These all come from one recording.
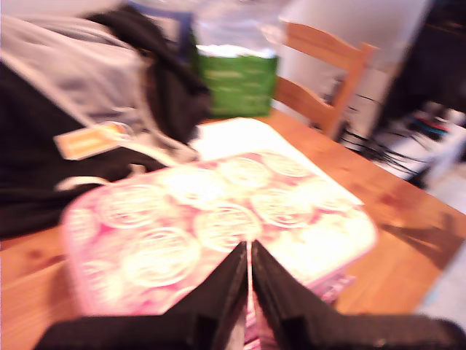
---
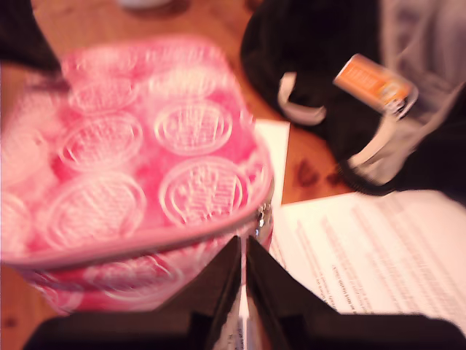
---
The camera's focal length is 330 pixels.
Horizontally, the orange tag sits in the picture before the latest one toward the left.
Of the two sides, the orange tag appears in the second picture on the right.
